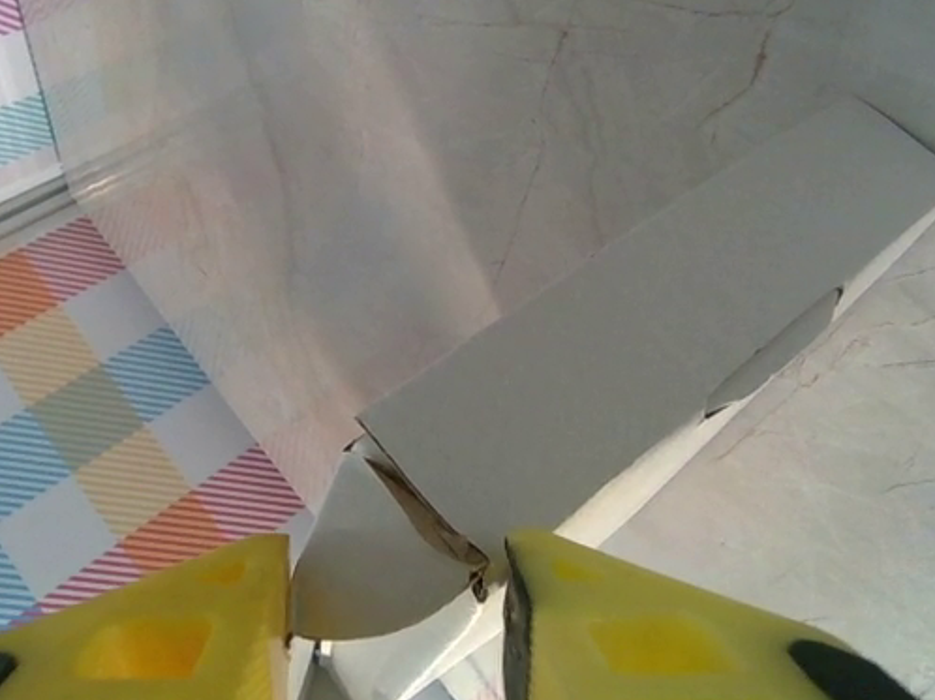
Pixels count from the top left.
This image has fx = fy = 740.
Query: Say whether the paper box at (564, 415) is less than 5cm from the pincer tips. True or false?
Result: True.
